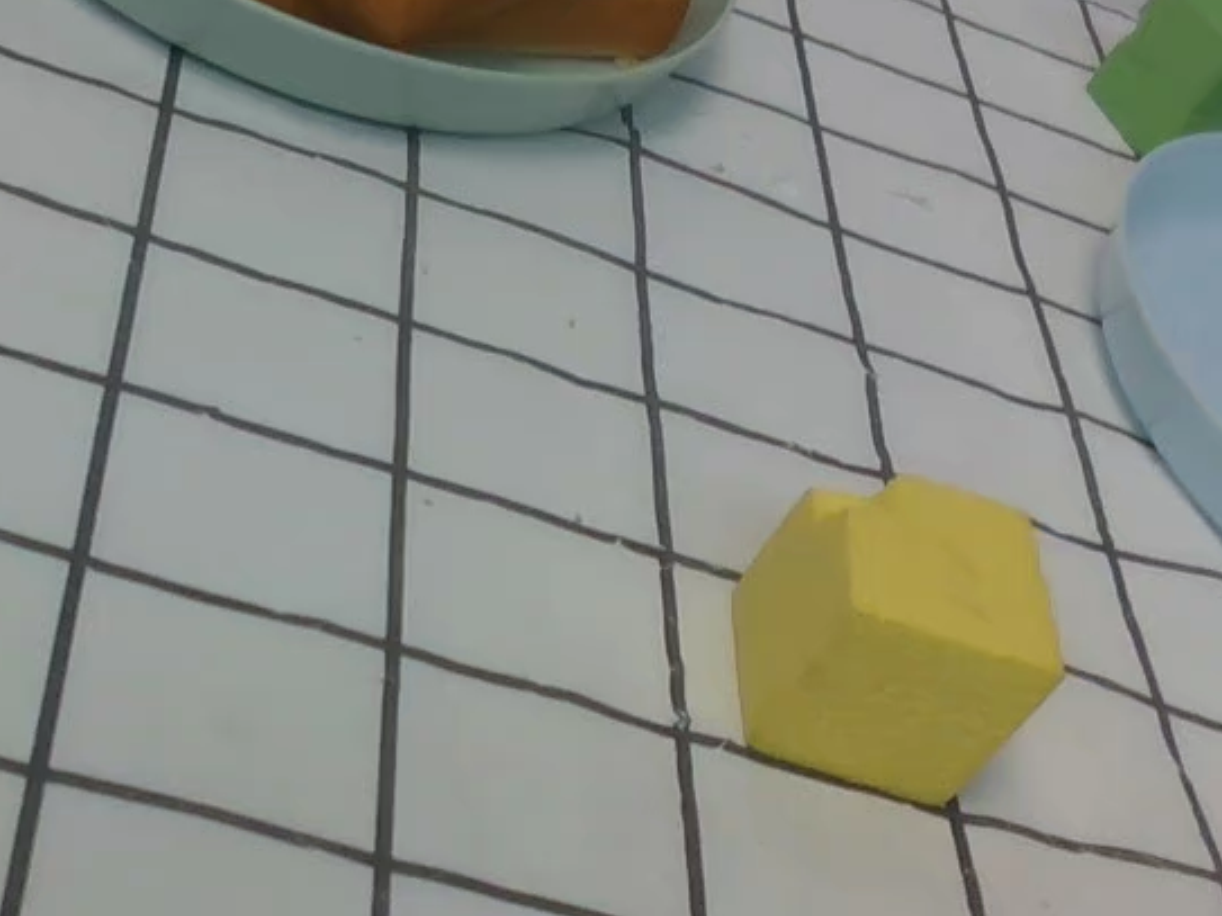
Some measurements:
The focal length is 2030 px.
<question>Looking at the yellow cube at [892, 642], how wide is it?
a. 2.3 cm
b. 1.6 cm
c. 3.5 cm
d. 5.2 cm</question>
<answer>d. 5.2 cm</answer>
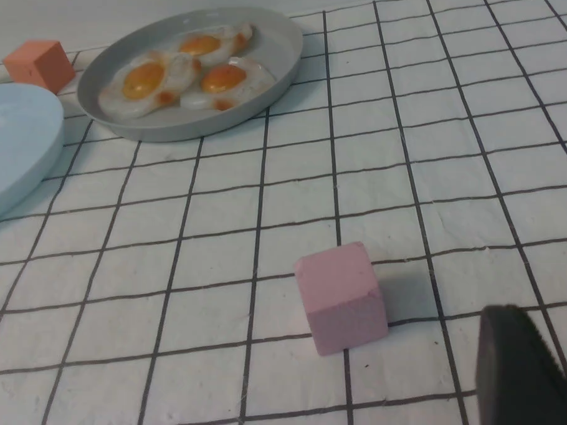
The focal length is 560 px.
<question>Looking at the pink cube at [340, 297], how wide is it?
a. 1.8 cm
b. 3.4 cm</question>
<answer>b. 3.4 cm</answer>
